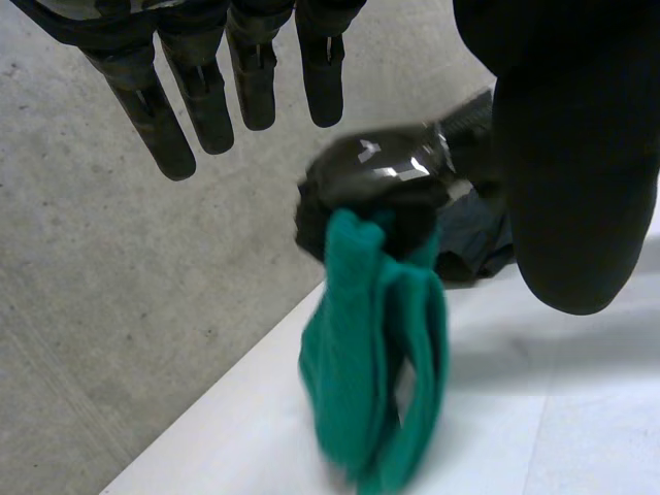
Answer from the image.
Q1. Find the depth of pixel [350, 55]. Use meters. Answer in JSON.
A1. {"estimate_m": 1.17}

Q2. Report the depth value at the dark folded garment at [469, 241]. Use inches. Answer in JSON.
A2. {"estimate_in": 21}

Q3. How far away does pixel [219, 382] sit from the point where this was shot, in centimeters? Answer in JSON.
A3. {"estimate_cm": 70}

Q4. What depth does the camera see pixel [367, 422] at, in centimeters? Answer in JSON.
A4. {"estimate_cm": 30}

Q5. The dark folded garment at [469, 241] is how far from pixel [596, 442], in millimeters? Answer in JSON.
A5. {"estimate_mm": 301}

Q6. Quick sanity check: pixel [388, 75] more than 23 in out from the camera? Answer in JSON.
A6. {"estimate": true}

